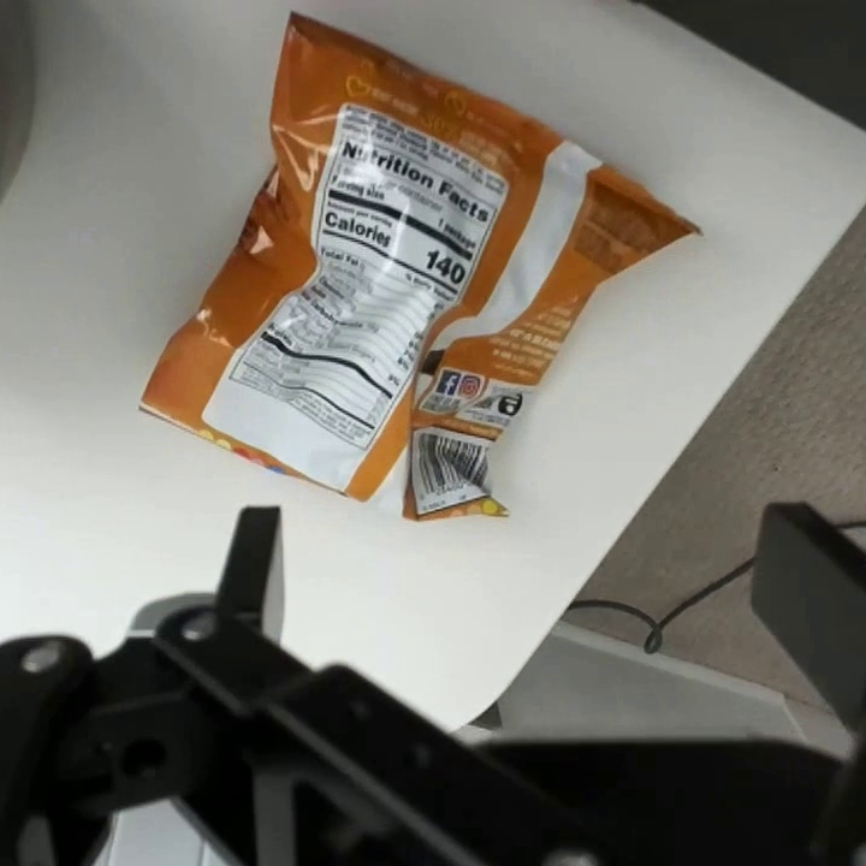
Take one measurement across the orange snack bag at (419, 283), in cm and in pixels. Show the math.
Physical span ≈ 12.9 cm
Edge pixels: (327, 486), (502, 104)
Span in the image = √((502 − 327)² + (486 − 104)²) = 420 px
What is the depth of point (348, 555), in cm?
35.6
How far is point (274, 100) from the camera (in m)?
0.252
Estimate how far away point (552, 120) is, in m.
0.277
